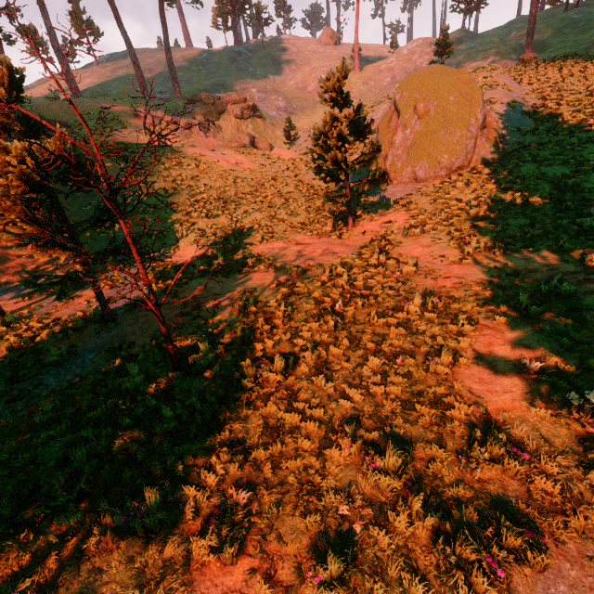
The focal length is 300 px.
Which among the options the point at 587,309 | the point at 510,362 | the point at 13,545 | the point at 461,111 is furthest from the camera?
the point at 461,111

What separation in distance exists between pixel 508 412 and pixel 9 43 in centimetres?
5175

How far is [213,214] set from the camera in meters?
16.2

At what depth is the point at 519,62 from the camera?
26.8m

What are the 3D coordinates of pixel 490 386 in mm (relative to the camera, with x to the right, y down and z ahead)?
(3365, 1557, 5164)

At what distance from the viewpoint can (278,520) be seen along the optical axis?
3814 millimetres

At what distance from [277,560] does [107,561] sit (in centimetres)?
208

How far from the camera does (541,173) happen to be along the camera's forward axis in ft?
38.2

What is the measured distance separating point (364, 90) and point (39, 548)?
49104 millimetres

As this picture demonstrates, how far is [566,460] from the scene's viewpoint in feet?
13.2

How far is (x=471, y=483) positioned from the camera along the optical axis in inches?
157

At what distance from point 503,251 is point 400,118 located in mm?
9847

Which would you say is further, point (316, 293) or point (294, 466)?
point (316, 293)

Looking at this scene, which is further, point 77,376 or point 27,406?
point 77,376

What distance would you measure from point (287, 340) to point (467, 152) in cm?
1306

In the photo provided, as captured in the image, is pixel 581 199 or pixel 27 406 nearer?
pixel 27 406

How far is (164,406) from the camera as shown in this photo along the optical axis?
203 inches

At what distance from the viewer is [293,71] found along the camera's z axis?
50.6 m

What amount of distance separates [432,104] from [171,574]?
61.0ft

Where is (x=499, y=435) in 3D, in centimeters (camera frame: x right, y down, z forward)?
(275, 188, 403)

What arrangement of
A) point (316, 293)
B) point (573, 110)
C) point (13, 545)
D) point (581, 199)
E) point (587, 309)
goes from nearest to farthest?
1. point (13, 545)
2. point (587, 309)
3. point (316, 293)
4. point (581, 199)
5. point (573, 110)

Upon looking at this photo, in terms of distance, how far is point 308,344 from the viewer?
6.37 meters

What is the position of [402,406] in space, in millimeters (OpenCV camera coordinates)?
(1776, 1854, 5008)
